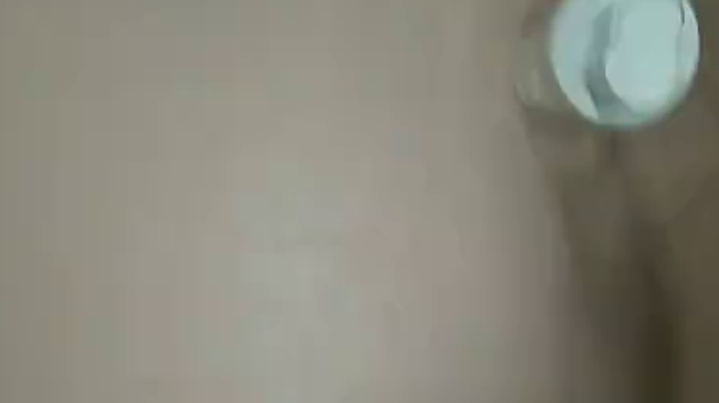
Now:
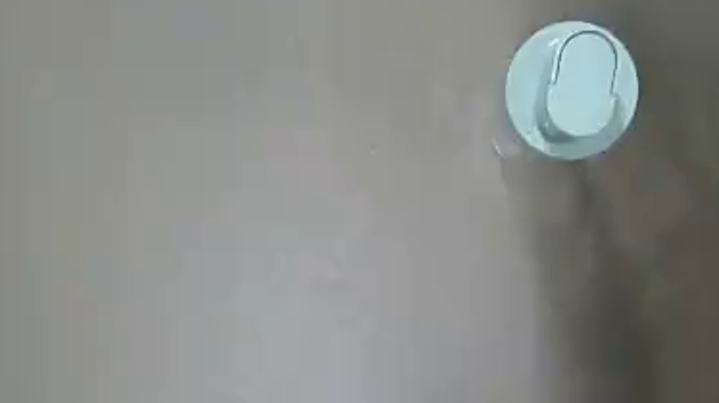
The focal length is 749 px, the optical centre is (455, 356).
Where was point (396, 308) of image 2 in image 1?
[413, 265]
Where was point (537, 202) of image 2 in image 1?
[563, 153]
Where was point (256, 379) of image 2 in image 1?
[267, 340]
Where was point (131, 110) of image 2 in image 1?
[124, 53]
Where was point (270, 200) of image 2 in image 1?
[277, 152]
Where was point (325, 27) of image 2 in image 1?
out of view
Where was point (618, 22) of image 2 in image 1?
out of view
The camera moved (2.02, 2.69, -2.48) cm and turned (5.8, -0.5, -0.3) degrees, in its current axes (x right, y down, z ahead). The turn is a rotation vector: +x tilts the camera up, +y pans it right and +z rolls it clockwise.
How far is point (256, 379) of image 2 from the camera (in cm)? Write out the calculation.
Match in image 1: (267, 340)
Lens distortion: small
Corrected for the turn = (267, 340) rotated by (-5.8, 0.5, 0.3) degrees = (273, 415)
Disparity in y = 415 - 379 = 36 px
Pixels from centre = 415 - 356 = 59 px
Depth = (focal length · move down - pixels from centre · move ahead) / disparity = (749 · 2.69 - 59 · (-2.48)) / 36 = (2014.81 - (-146.32)) / 36 = 2161.13 / 36 = 60.0 cm
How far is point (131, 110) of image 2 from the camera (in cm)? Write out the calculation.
Match in image 1: (124, 53)
Lens distortion: small
Corrected for the turn = (124, 53) rotated by (-5.8, 0.5, 0.3) degrees = (144, 137)
Disparity in y = 137 - 110 = 27 px
Pixels from centre = 137 - 356 = -219 px
Depth = (focal length · move down - pixels from centre · move ahead) / disparity = (749 · 2.69 - (-219) · (-2.48)) / 27 = (2014.81 - 543.12) / 27 = 1471.69 / 27 = 54.5 cm
